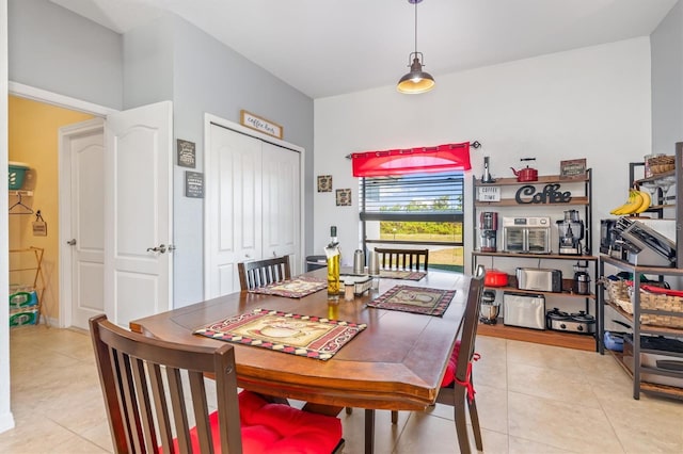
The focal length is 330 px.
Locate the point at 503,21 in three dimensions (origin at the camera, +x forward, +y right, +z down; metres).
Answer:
(2.83, 1.37, -1.74)

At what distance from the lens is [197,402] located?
0.68 m

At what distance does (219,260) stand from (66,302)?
198cm

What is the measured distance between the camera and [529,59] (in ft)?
11.5

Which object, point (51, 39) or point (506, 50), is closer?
point (51, 39)

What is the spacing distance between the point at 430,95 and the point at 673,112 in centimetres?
214

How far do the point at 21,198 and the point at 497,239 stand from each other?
214 inches

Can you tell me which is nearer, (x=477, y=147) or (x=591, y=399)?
(x=591, y=399)

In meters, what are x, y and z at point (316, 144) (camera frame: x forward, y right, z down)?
(4.64, -0.35, -1.15)

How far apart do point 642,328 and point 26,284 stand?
5.88 meters

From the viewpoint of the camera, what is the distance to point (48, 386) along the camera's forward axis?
236 cm

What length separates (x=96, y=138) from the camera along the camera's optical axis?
3436 millimetres

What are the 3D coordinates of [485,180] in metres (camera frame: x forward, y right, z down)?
(3.49, 1.50, -0.48)

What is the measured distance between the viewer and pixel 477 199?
11.7 ft

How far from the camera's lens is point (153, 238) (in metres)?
2.76

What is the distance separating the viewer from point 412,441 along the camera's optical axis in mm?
1777

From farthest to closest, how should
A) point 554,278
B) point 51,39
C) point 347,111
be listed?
point 347,111, point 554,278, point 51,39

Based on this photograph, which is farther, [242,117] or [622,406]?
[242,117]

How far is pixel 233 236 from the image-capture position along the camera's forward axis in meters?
3.35

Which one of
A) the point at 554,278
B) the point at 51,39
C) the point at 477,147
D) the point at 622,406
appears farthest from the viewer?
the point at 477,147

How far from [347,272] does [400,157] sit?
2.09 m

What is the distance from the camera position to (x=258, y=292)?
188cm

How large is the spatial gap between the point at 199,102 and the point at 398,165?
7.38ft
